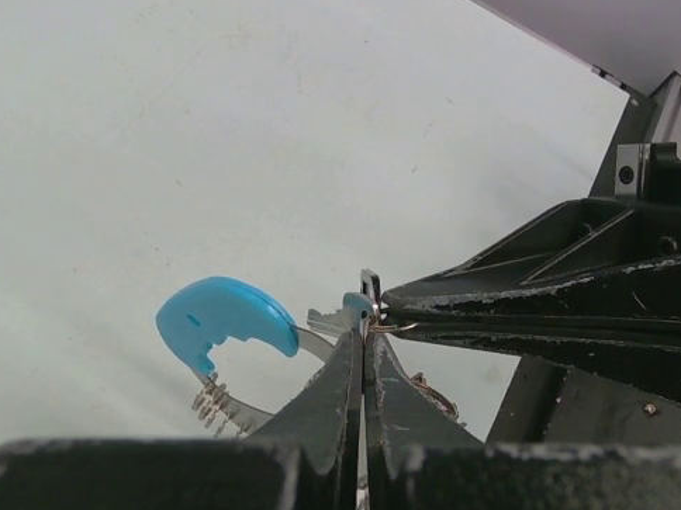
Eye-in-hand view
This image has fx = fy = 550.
Camera distance of pixel (407, 7)? about 63.9 cm
Need depth of pixel (479, 308) from the camera. about 14.3 cm
Tell me the depth offset from pixel (652, 454) to pixel (277, 14). about 55.9 cm
